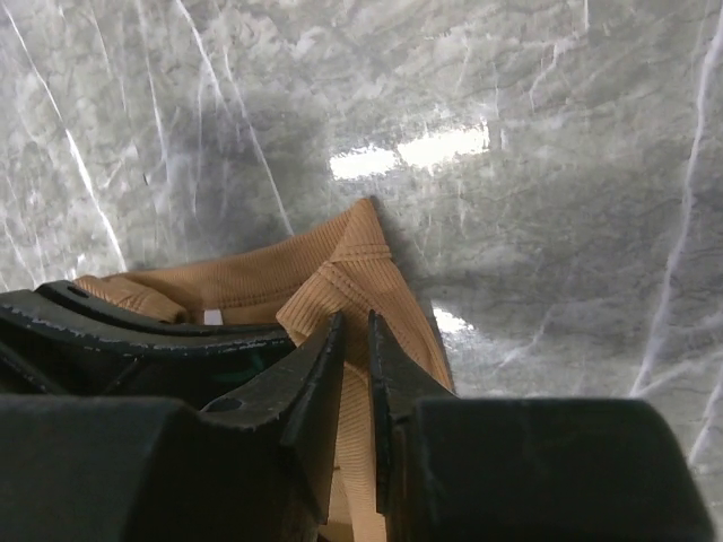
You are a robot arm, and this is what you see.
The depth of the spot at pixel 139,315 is 16 cm.
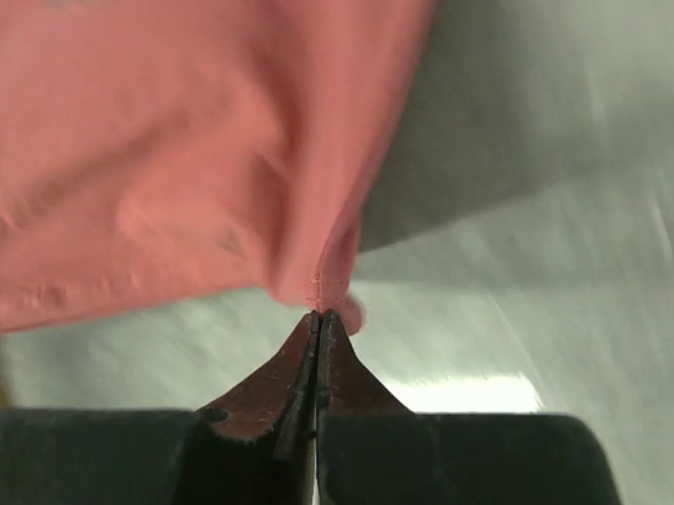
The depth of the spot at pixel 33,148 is 39 cm.
